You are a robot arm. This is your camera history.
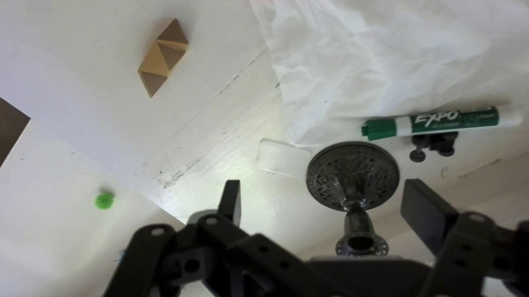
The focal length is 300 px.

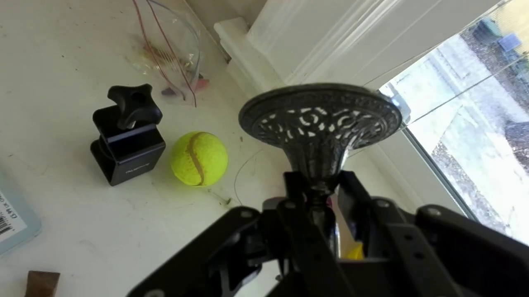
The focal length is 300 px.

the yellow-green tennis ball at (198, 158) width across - 6.2 centimetres
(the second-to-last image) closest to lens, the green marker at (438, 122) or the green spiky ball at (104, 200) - The green marker
